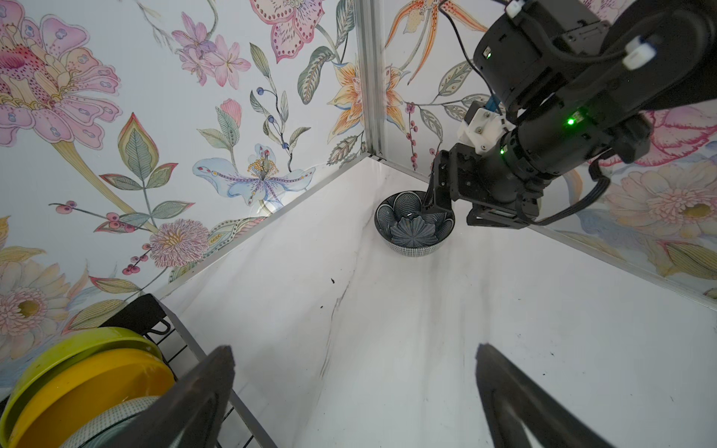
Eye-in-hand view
**Which way must you shift to be aligned with the lime green bowl at (93,341): left or right?**
To bring the tool in line with the lime green bowl at (93,341), nudge it left.

**What's the remaining forward stroke to the lime green bowl at (93,341) (centimetres)?**
Only counting the approach direction, the lime green bowl at (93,341) is forward of the fingertip plane by 11.0 centimeters.

**Robot self-check: advance 20 centimeters in gripper direction; still short of the dark blue patterned bowl at (414,234)?**
Yep

**Left of the end effector or right of it, where's the dark blue patterned bowl at (414,234)?**
For alignment with the dark blue patterned bowl at (414,234), the direction of travel is right.

